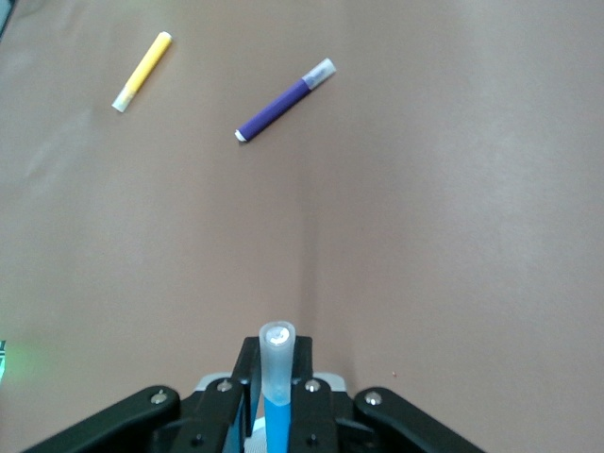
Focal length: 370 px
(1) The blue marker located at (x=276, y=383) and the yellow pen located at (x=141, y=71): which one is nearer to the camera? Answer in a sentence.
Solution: Out of the blue marker located at (x=276, y=383) and the yellow pen located at (x=141, y=71), closest to the camera is the blue marker.
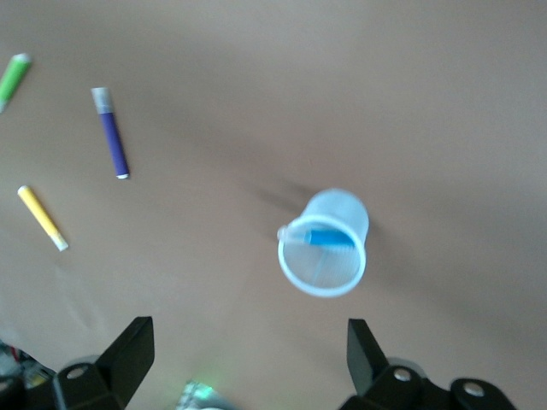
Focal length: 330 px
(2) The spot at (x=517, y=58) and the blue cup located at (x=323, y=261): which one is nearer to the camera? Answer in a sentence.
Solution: Out of the spot at (x=517, y=58) and the blue cup located at (x=323, y=261), closest to the camera is the spot at (x=517, y=58).
